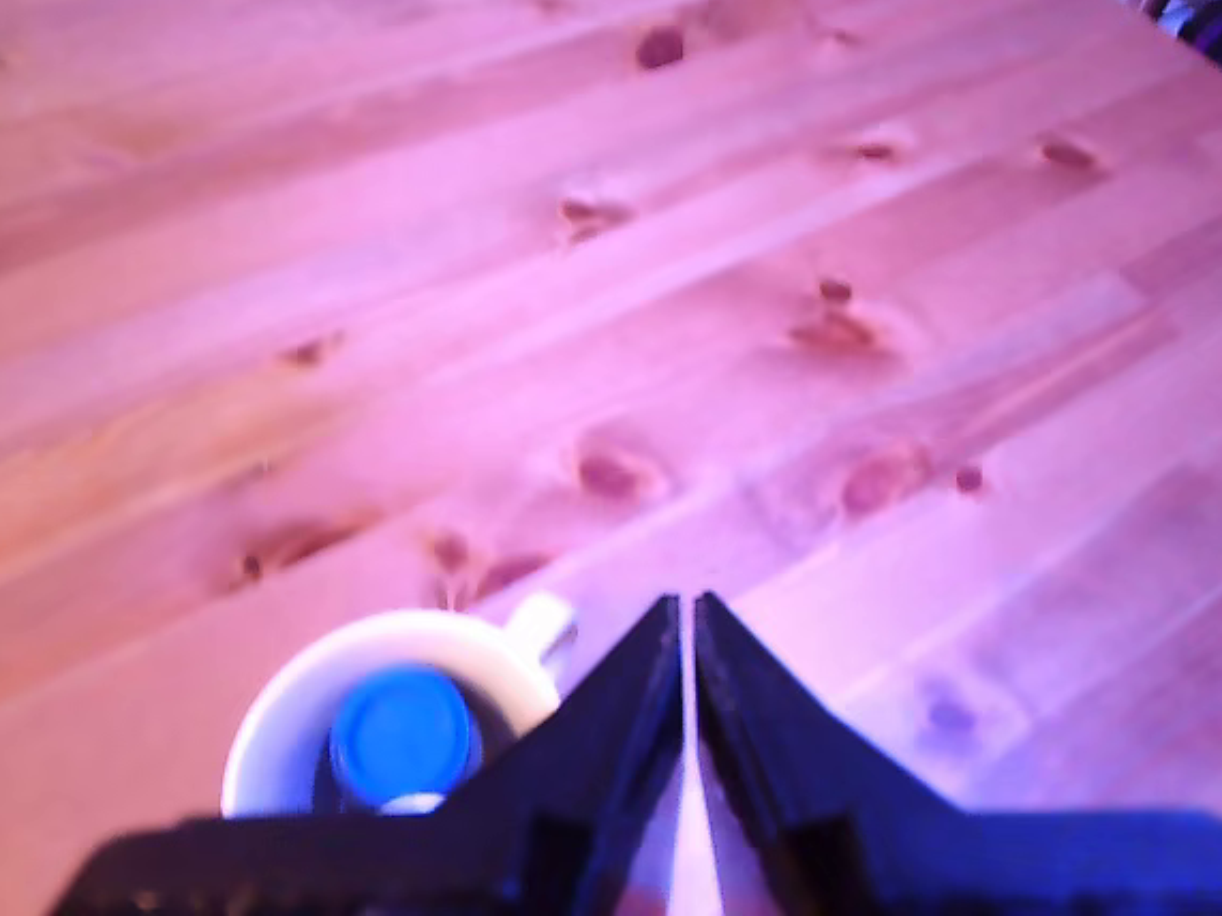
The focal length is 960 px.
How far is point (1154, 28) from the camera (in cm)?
61.9
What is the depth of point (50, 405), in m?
0.384
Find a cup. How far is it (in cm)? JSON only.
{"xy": [309, 675], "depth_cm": 25.2}
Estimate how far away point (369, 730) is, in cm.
25.7
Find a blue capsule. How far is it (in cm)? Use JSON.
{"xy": [399, 735], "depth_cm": 25.7}
